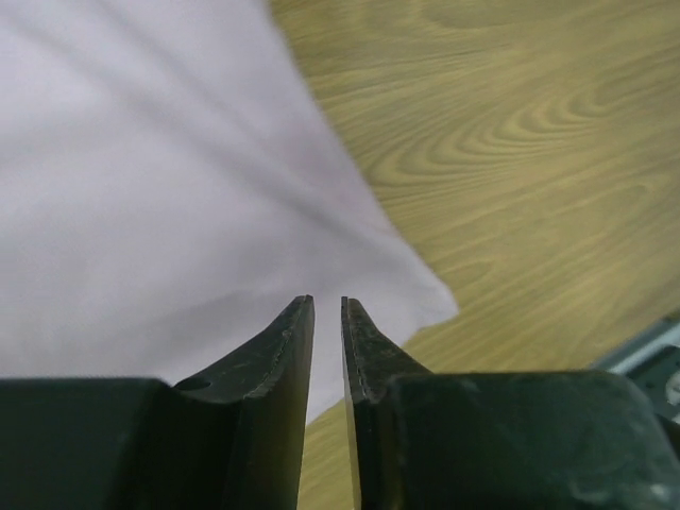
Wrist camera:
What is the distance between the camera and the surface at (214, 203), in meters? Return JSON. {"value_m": 0.181}
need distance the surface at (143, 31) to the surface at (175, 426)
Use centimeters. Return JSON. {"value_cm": 17.0}
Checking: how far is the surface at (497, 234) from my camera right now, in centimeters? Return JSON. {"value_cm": 25.1}
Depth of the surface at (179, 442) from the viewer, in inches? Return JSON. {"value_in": 1.6}
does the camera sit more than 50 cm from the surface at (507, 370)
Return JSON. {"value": false}
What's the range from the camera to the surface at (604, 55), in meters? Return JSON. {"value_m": 0.260}
